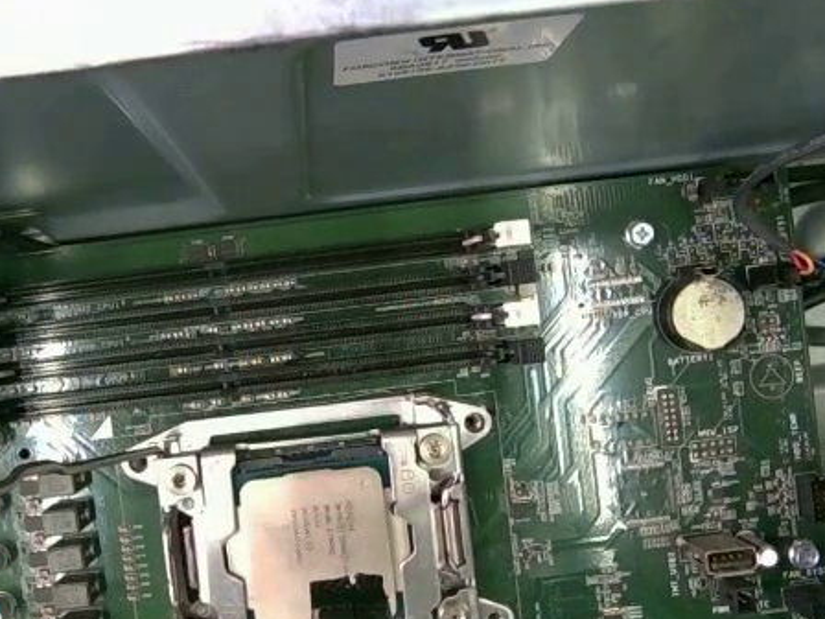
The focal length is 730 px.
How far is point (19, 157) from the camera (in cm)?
12.7
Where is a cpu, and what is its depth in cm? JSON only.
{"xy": [306, 518], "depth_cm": 19.6}
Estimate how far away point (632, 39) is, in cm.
9.8
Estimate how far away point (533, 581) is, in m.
0.204
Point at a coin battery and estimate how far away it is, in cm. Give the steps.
Position in the image: (700, 314)
Opposite edges: (660, 313), (746, 313)
Size in pixels = 746 - 660 = 86 px
Physical size ≈ 2.3 cm
Distance = focal length × physical size / size in pixels = 730 × 2.3 / 86 = 19.5 cm
